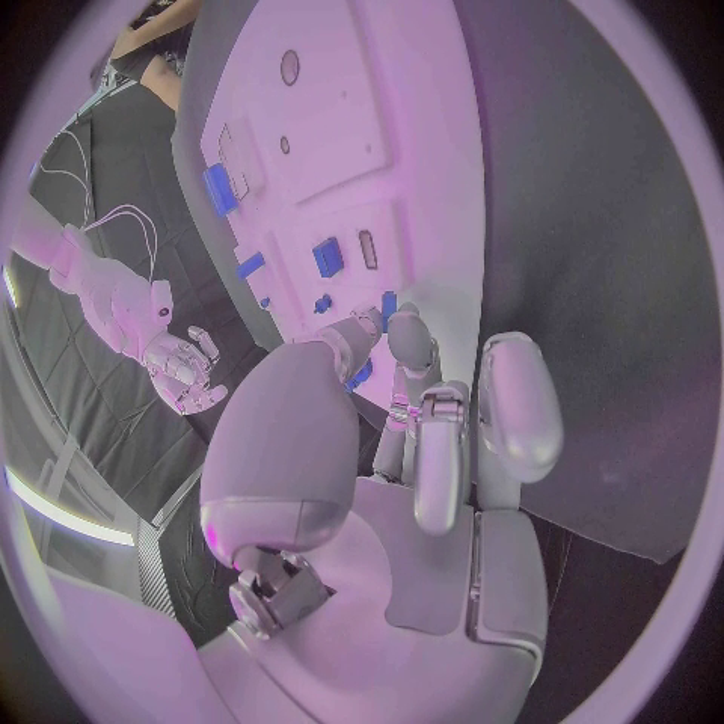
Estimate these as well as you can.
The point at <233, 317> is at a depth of 115cm.
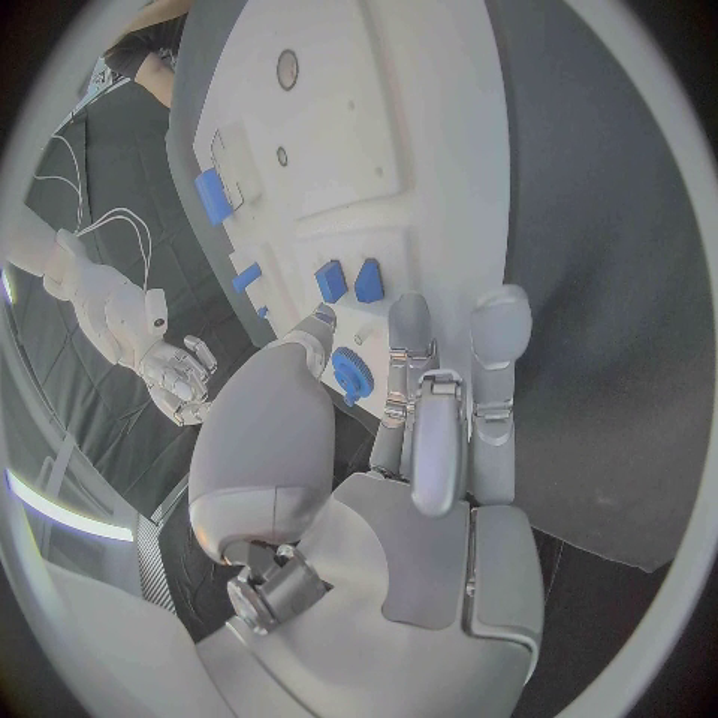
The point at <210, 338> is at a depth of 104cm.
